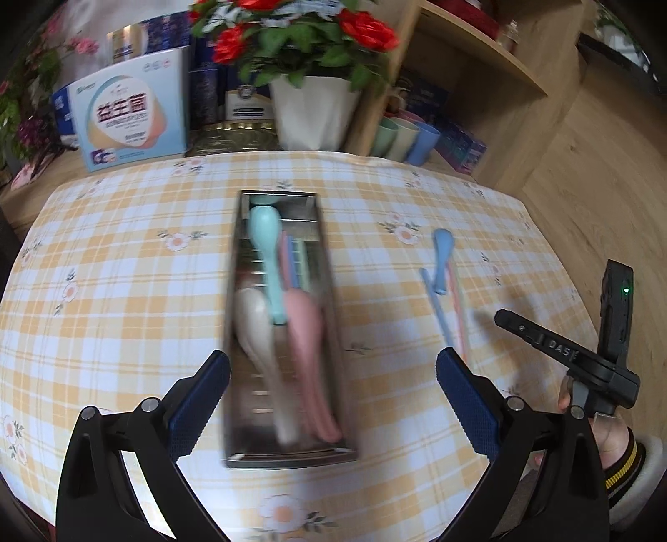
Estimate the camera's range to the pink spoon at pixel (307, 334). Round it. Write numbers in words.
Twenty-two centimetres.
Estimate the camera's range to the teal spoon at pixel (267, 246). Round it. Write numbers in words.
Twenty-eight centimetres.
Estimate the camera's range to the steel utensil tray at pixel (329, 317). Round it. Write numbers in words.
Twenty-two centimetres.
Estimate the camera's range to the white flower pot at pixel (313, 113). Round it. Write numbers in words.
Thirty-seven centimetres.
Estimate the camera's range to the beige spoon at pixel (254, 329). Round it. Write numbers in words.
Twenty-two centimetres.
